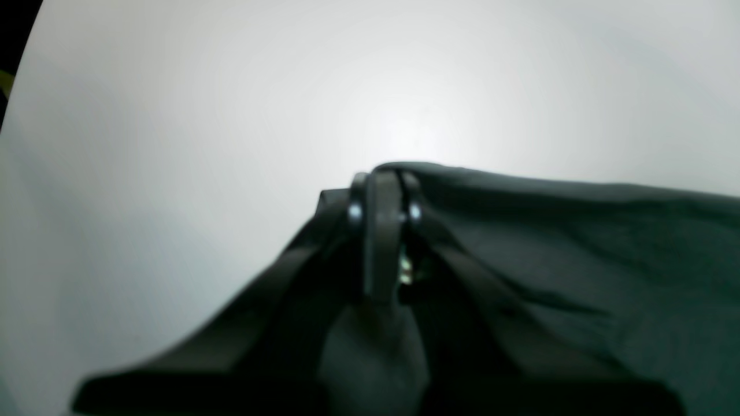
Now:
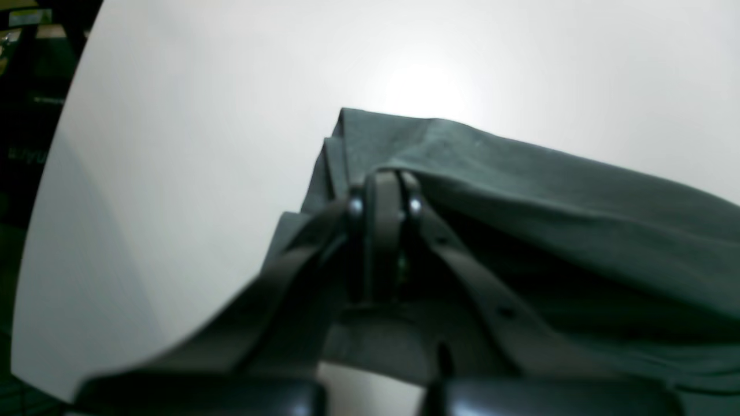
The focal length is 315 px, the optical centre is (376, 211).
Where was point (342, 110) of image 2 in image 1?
hidden
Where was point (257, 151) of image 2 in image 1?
hidden
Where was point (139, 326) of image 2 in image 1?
out of view
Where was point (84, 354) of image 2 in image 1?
out of view
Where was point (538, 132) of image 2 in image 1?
hidden
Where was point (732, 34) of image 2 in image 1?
out of view
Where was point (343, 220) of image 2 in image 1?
on the gripper
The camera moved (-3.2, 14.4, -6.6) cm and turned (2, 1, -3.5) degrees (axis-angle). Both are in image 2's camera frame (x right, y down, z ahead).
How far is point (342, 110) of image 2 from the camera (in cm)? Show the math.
Same point in image 1: hidden, so can't triangulate
Estimated depth ≈ 23.3 cm
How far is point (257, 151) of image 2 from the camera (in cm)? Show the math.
Same point in image 1: hidden, so can't triangulate
Estimated depth ≈ 23.7 cm
